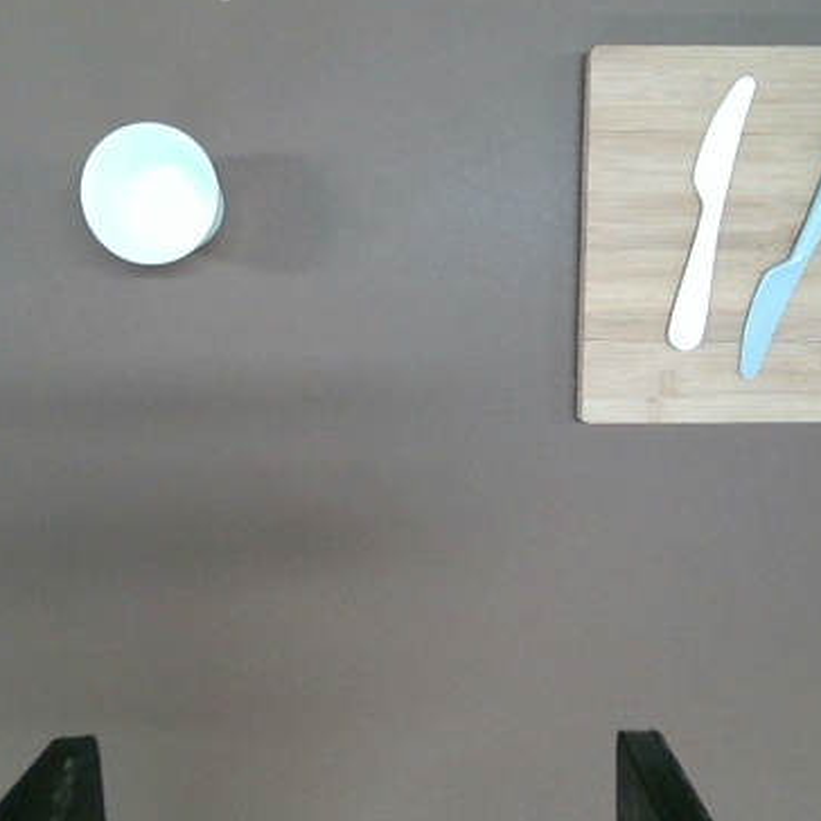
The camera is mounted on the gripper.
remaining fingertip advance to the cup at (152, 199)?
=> 36.7 cm
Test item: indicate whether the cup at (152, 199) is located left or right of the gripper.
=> left
